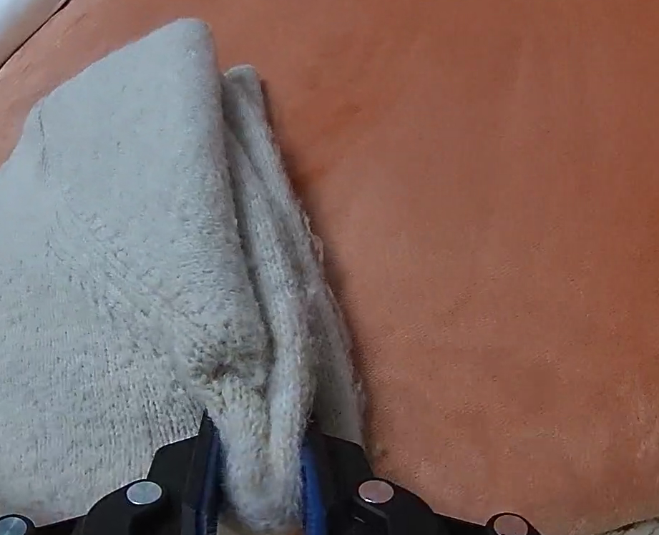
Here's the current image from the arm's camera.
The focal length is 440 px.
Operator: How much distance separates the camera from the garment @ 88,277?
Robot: 0.133 m.
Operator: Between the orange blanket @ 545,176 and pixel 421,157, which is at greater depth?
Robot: Pixel 421,157.
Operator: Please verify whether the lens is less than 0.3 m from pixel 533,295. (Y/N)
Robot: Y.
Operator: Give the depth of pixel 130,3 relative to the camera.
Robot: 0.447 m.
